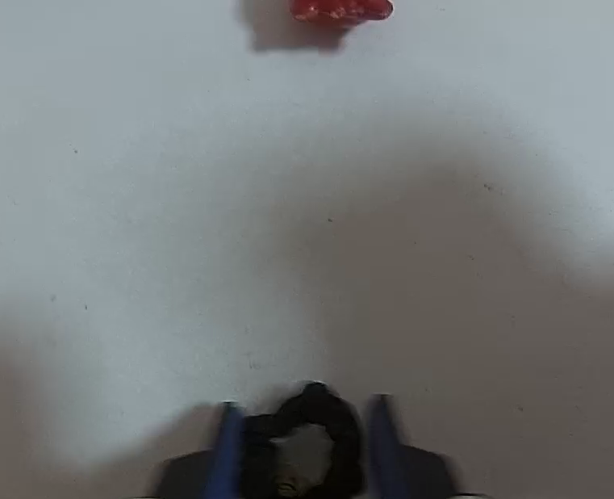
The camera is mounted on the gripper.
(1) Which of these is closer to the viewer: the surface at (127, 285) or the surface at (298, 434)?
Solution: The surface at (298, 434) is nearer the lens.
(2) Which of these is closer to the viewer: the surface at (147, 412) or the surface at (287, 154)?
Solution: The surface at (147, 412) is nearer the lens.
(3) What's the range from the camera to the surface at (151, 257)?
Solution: Around 0.138 m.
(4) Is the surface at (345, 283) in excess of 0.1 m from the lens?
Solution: Yes.
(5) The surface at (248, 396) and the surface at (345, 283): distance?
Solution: roughly 0.041 m
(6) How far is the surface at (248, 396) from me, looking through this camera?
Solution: Close to 0.123 m.
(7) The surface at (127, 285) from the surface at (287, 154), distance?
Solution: Looks like 0.063 m.
